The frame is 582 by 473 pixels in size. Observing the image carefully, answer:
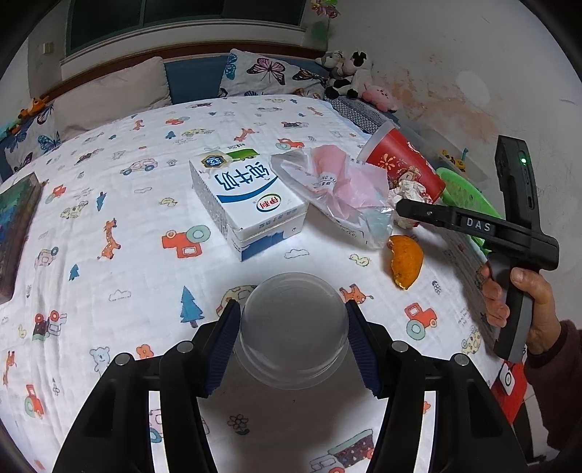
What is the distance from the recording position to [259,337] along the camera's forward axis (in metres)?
0.100

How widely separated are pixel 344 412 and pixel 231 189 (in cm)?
18.8

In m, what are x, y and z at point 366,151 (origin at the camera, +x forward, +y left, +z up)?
(0.253, -0.096, 0.121)

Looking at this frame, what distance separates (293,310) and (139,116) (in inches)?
19.37

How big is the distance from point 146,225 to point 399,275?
0.242 metres

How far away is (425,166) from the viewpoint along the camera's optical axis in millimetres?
236

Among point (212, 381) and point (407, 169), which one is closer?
point (212, 381)

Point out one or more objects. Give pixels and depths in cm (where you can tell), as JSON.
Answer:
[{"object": "clear plastic cup", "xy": [293, 328]}, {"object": "orange peel", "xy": [405, 259], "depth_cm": 17.6}, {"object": "dark book", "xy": [15, 225]}, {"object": "pink-and-clear plastic bag", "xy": [342, 190]}, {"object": "white-and-blue milk carton", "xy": [247, 197], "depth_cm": 16.8}]

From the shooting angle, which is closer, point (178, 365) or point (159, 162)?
point (178, 365)

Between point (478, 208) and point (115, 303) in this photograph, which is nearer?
point (115, 303)

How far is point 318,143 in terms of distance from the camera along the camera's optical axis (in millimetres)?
332

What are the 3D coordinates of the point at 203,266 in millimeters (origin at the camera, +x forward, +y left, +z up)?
(172, 70, -15)

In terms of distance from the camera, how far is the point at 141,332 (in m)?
0.129

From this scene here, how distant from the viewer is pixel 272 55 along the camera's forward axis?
102.4 cm

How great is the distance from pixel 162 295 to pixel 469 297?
320 millimetres

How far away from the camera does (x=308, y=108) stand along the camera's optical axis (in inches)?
17.36

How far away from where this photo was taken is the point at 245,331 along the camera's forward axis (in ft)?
0.347

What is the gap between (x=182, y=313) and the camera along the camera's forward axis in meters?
0.146
